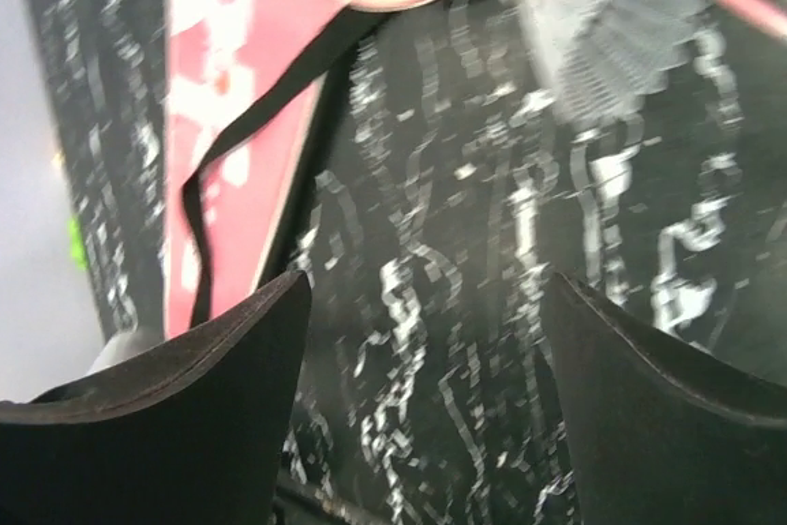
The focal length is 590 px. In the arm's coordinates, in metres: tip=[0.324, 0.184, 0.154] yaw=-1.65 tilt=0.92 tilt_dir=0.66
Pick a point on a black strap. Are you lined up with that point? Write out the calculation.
Black strap: at (353, 23)
Going straight down, the gripper lands at: (643, 198)
Gap right in the picture ≈ -0.162 m
Gap up in the picture ≈ 0.076 m
Picture right, in the arm's axes = (cos(yaw), sin(yaw)) = (cos(-1.65), sin(-1.65)) = (-0.079, -0.997)
Picture up, in the arm's axes = (-sin(yaw), cos(yaw)) = (0.997, -0.079)
Move = gap right * picture right + gap up * picture up = -0.162 * (-0.079, -0.997) + 0.076 * (0.997, -0.079) = (0.089, 0.156) m
New position = tip + move = (0.324, 0.184) + (0.089, 0.156) = (0.413, 0.340) m
Length of the move = sqrt(0.089^2 + 0.156^2) = 0.180 m
Lined up (within 0.02 m)? 0.180 >= 0.02, so no
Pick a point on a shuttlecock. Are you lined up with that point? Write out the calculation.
Shuttlecock: at (607, 10)
Going straight down, the gripper lands at: (643, 198)
Gap right in the picture ≈ -0.003 m
Gap up in the picture ≈ 0.074 m
Picture right, in the arm's axes = (cos(yaw), sin(yaw)) = (cos(-1.65), sin(-1.65)) = (-0.079, -0.997)
Picture up, in the arm's axes = (-sin(yaw), cos(yaw)) = (0.997, -0.079)
Move = gap right * picture right + gap up * picture up = -0.003 * (-0.079, -0.997) + 0.074 * (0.997, -0.079) = (0.074, -0.003) m
New position = tip + move = (0.324, 0.184) + (0.074, -0.003) = (0.398, 0.181) m
Length of the move = sqrt(0.074^2 + (-0.003)^2) = 0.074 m
Lined up (within 0.02 m)? 0.074 >= 0.02, so no
